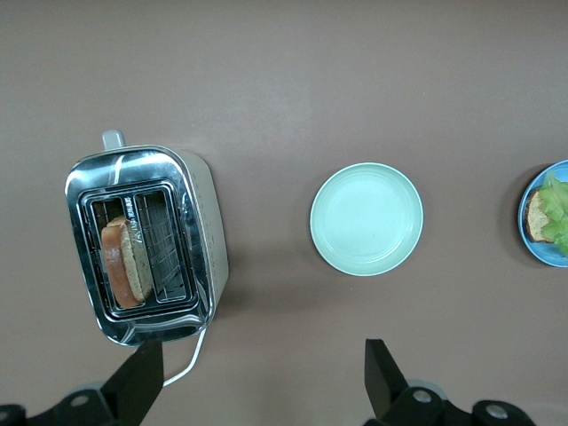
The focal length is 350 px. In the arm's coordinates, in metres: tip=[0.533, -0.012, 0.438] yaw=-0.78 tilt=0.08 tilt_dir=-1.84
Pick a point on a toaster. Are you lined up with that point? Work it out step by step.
Toaster: pixel (153, 185)
Going straight down, the gripper lands at: (270, 211)
Error right in the picture ≈ -0.138 m
Error up in the picture ≈ 0.061 m
Picture right, in the arm's axes = (cos(yaw), sin(yaw)) = (cos(-0.78), sin(-0.78)) = (0.711, -0.703)
Picture up, in the arm's axes = (-sin(yaw), cos(yaw)) = (0.703, 0.711)
Move = error right · picture right + error up · picture up = -0.138 · (0.711, -0.703) + 0.061 · (0.703, 0.711) = (-0.055, 0.140) m
Goal = tip + move = (0.533, -0.012) + (-0.055, 0.140) = (0.478, 0.128) m
Distance to move = √((-0.055)² + 0.140²) = 0.150 m
Lined up (within 0.02 m)? 0.150 ≥ 0.02, so no
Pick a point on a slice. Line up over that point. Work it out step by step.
Slice: pixel (127, 264)
Going straight down, the gripper lands at: (270, 211)
Error right in the picture ≈ -0.161 m
Error up in the picture ≈ -0.025 m
Picture right, in the arm's axes = (cos(yaw), sin(yaw)) = (cos(-0.78), sin(-0.78)) = (0.711, -0.703)
Picture up, in the arm's axes = (-sin(yaw), cos(yaw)) = (0.703, 0.711)
Move = error right · picture right + error up · picture up = -0.161 · (0.711, -0.703) + (-0.025) · (0.703, 0.711) = (-0.132, 0.095) m
Goal = tip + move = (0.533, -0.012) + (-0.132, 0.095) = (0.401, 0.083) m
Distance to move = √((-0.132)² + 0.095²) = 0.163 m
Lined up to begin with (within 0.02 m)? 0.163 ≥ 0.02, so no
